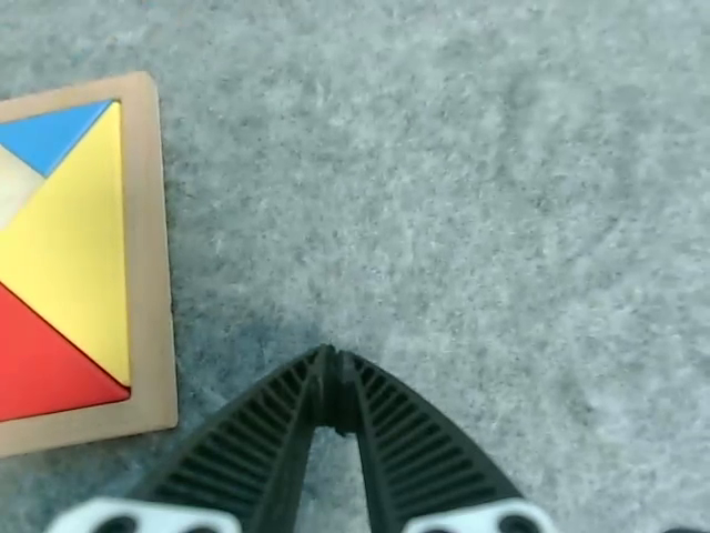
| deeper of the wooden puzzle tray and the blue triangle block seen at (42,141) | blue triangle block |
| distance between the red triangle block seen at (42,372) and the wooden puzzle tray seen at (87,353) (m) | 0.014 |
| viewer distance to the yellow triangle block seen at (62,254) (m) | 0.155 |
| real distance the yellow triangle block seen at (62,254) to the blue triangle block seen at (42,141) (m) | 0.043 |
